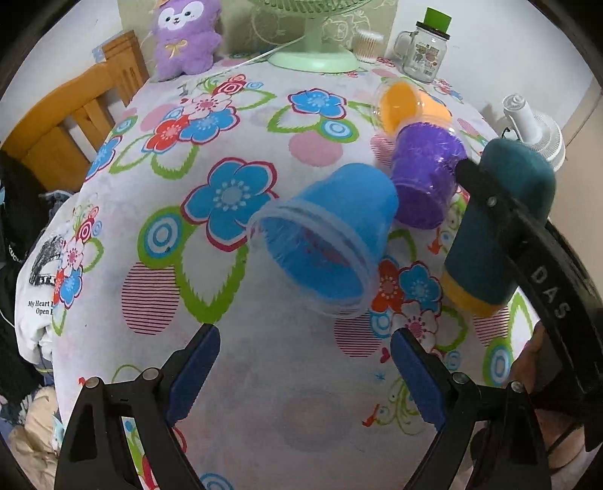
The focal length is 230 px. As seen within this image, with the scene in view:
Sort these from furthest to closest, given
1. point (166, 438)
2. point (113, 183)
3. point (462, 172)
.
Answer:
point (113, 183) > point (462, 172) > point (166, 438)

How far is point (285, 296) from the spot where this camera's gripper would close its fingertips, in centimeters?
2.9

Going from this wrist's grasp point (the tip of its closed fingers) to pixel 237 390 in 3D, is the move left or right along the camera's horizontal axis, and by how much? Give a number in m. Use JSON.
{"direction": "left", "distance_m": 0.042}

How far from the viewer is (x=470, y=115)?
0.989 feet

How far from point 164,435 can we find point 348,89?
0.396 m

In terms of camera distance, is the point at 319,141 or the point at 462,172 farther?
the point at 319,141

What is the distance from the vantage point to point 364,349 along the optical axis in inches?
5.65

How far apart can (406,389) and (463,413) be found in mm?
98

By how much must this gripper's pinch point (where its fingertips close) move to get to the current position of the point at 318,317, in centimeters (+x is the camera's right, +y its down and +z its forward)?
(1.0, 0.2, 1.9)

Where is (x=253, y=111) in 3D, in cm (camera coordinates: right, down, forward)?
(-6.1, -18.3, 23.1)

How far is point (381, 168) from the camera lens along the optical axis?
0.205m

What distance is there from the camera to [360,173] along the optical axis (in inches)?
5.12

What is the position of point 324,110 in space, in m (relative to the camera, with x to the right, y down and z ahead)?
(0.026, -0.186, 0.238)

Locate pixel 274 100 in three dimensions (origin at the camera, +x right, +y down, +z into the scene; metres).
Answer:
(-0.038, -0.209, 0.243)

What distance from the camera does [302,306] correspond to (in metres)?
0.152

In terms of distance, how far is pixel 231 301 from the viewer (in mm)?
150

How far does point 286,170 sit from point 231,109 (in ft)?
0.447

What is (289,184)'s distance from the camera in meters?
0.189

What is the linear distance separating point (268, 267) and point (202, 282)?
49 millimetres

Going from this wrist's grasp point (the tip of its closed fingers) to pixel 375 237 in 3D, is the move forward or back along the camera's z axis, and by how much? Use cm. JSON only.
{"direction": "back", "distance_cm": 2.0}

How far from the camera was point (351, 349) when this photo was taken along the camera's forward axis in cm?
14.3

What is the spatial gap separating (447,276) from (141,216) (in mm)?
250

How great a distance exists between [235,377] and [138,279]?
0.350 feet

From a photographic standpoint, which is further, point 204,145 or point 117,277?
point 204,145

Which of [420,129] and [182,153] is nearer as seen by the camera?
[420,129]

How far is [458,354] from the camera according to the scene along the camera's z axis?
0.470 feet

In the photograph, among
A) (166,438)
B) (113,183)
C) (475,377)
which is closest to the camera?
(166,438)
